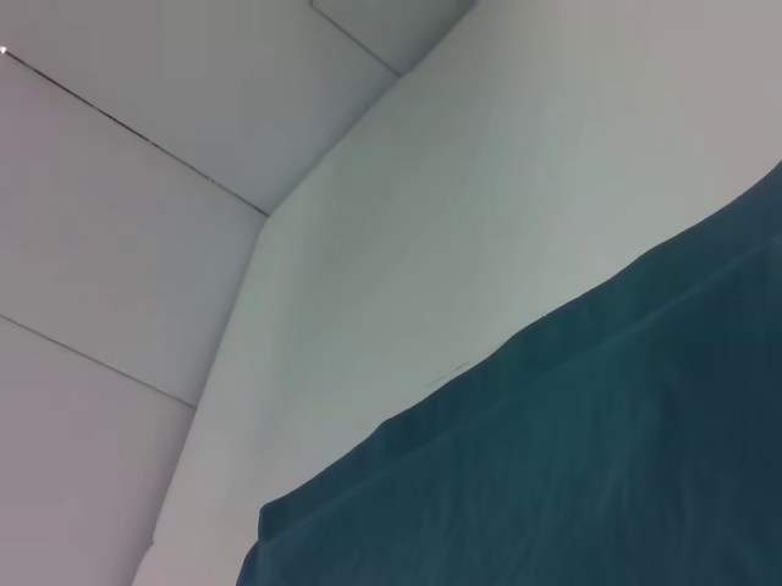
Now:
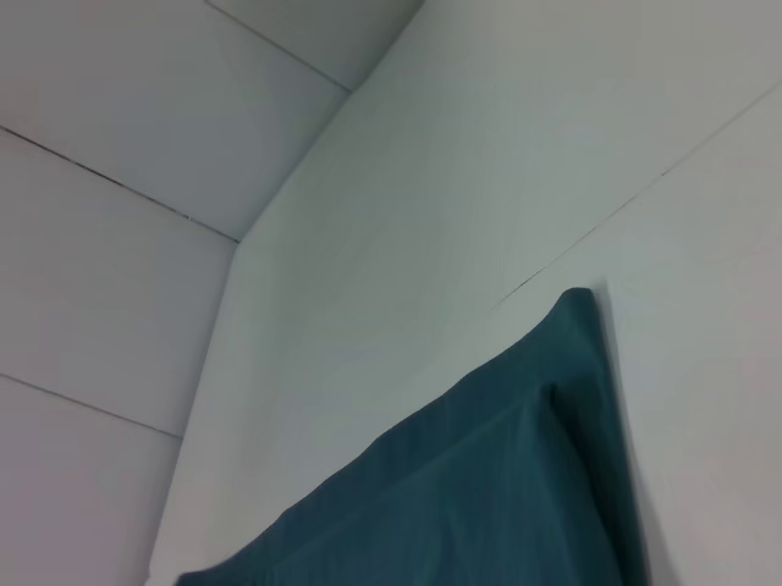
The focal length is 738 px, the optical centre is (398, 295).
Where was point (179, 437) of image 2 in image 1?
[192, 406]
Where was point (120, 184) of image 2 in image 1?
[155, 145]
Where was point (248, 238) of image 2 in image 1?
[278, 213]
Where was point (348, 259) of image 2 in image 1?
[385, 249]
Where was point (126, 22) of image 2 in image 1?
out of view
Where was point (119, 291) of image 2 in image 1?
[145, 253]
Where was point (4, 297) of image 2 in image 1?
[31, 248]
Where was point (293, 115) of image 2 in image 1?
[338, 94]
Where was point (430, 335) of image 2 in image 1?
[471, 340]
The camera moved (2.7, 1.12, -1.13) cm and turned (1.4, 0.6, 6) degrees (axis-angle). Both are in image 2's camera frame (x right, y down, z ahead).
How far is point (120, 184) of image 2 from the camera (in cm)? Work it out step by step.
In image 1: (155, 145)
Lens distortion: small
Corrected for the turn = (155, 145) rotated by (-1.4, -0.6, -6) degrees = (134, 190)
Parallax in x = 134 - 120 = 14 px
Pixels from centre = 134 - 398 = -264 px
Depth = (focal length * move right - pixels from centre * move ahead) / parallax = (738 * 2.7 - (-264) * (-1.13)) / 14 = (1992.6 - 298.32) / 14 = 1694.28 / 14 = 121.0 cm
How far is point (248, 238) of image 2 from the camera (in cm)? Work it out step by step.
In image 1: (278, 213)
Lens distortion: small
Corrected for the turn = (278, 213) rotated by (-1.4, -0.6, -6) degrees = (263, 244)
Parallax in x = 263 - 248 = 15 px
Pixels from centre = 263 - 398 = -135 px
Depth = (focal length * move right - pixels from centre * move ahead) / parallax = (738 * 2.7 - (-135) * (-1.13)) / 15 = (1992.6 - 152.55) / 15 = 1840.05 / 15 = 122.7 cm
